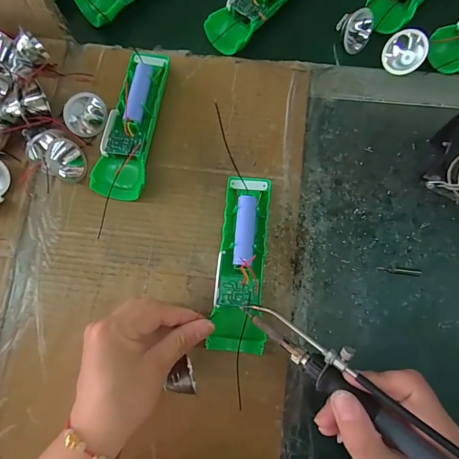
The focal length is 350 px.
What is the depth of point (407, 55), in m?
0.350
